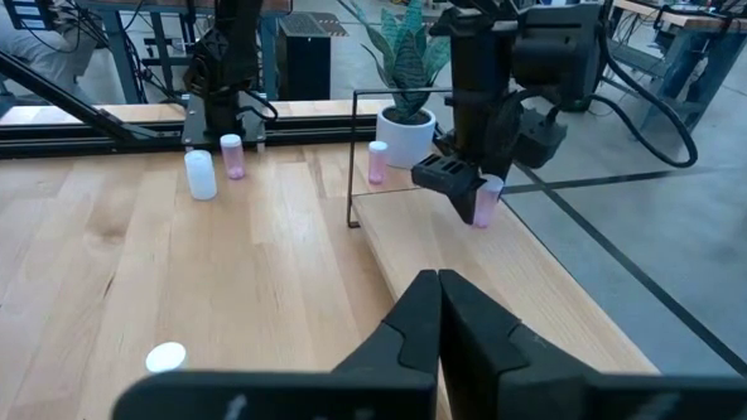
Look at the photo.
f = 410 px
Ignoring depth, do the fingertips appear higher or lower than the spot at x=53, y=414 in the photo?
Higher.
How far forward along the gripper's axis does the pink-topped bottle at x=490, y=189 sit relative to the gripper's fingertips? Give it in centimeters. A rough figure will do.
36 cm.
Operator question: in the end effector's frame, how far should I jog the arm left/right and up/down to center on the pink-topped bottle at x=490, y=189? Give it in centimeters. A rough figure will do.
Right by 10 cm / down by 8 cm.
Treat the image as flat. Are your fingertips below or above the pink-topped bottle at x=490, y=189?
Below.
